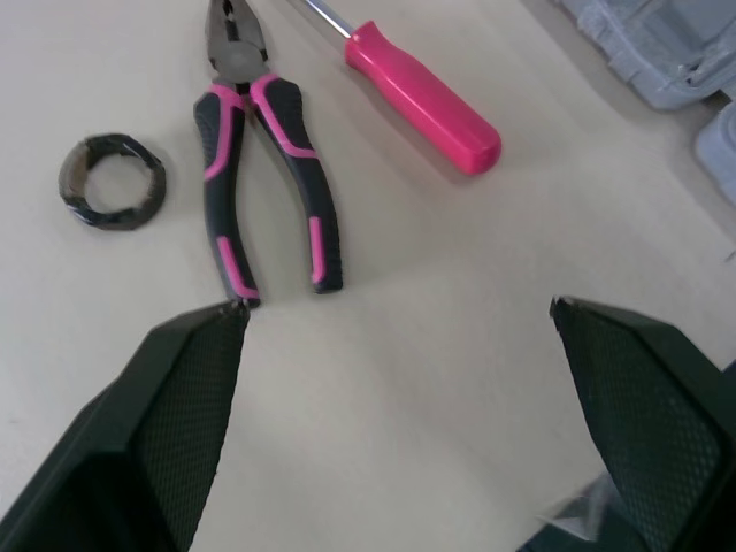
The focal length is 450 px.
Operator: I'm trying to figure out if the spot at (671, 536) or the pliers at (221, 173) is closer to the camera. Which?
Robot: The spot at (671, 536) is closer.
